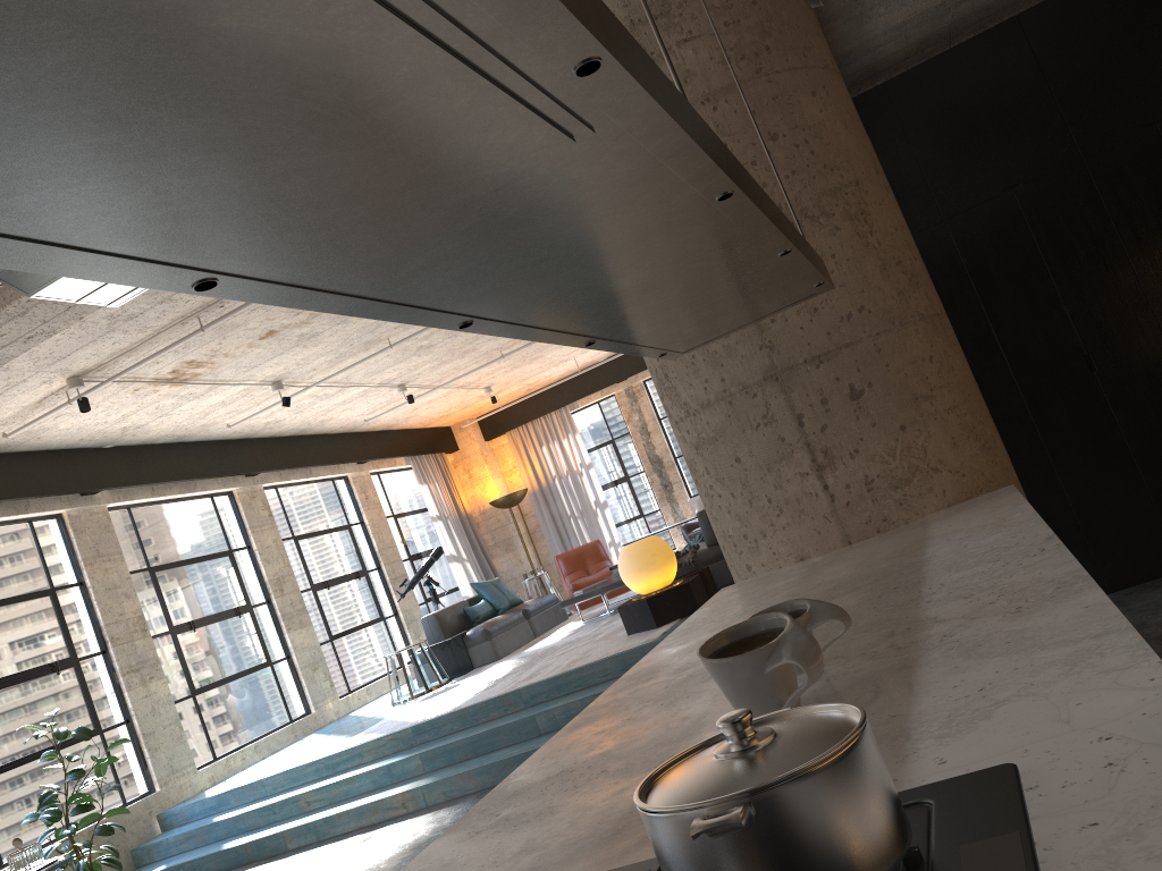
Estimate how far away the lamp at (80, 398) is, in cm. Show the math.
Edge pixels: (73, 376), (83, 413)
Physical size ≈ 27.4 cm
Apparent size = √((83 − 73)² + (413 − 376)²) = 38 px
Focal length ≈ 1010 px
Distance = focal length × physical size / apparent size = 1010 × 27.4 / 38 = 728.3 cm
